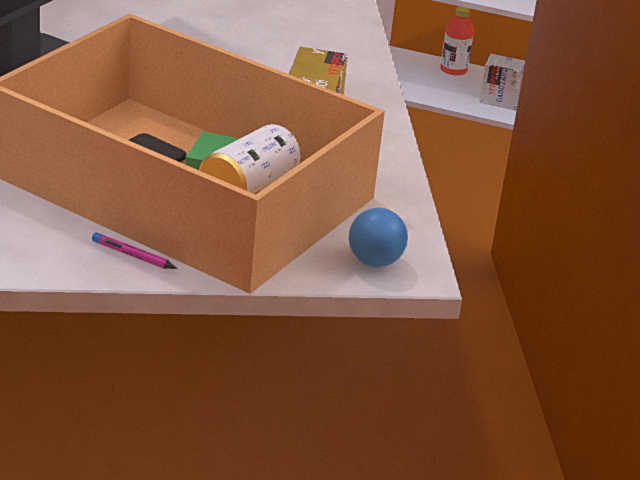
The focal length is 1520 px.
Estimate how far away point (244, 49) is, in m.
2.142
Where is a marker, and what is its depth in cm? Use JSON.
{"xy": [132, 251], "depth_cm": 168.2}
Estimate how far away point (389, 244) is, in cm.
167.5
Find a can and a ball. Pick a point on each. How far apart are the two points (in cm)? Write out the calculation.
Can: pixel (255, 159), depth ≈ 172.4 cm
Ball: pixel (378, 237), depth ≈ 167.2 cm
Offset across the image ≈ 16.3 cm
Depth offset = 172.4 - 167.2 = 5.2 cm
Distance = sqrt(offset across the image^2 + depth offset^2) = sqrt(16.3^2 + 5.2^2) = 17.1 cm
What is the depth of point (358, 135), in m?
1.736
